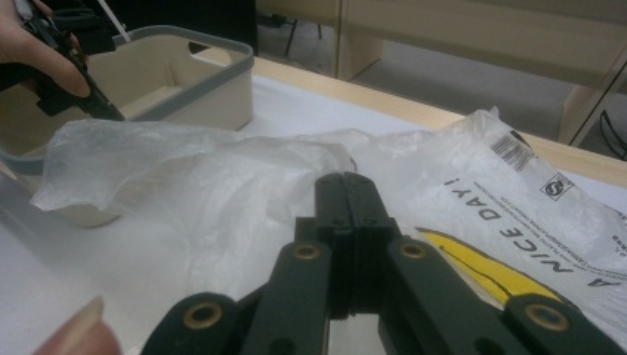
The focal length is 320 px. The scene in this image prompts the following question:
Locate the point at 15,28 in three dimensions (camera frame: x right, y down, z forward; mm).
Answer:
(-243, -121, 262)

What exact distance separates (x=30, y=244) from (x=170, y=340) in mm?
323

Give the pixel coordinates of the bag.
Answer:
[244, 194]

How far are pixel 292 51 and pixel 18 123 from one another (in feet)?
7.169

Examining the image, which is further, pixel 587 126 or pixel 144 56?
pixel 587 126

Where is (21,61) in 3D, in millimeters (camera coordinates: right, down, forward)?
(-245, -98, 269)

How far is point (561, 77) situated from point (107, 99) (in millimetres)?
1647

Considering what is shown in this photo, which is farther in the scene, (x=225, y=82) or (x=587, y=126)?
(x=587, y=126)

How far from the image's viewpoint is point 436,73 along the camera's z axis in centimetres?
217.7

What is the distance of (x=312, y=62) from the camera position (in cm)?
220.8

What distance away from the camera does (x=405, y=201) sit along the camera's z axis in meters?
0.310

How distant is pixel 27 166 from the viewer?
0.233 meters

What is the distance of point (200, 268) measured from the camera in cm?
26.0

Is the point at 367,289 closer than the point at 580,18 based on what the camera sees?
Yes

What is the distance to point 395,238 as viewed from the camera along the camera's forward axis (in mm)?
80

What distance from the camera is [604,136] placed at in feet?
5.221

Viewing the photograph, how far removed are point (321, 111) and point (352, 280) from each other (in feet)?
1.277

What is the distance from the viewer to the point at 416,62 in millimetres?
2287
